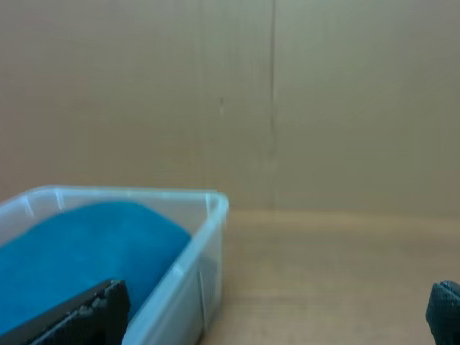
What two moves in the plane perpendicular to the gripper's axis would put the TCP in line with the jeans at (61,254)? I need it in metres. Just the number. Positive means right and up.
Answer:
(-0.196, -0.111)
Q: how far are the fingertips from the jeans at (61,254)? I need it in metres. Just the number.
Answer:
0.278
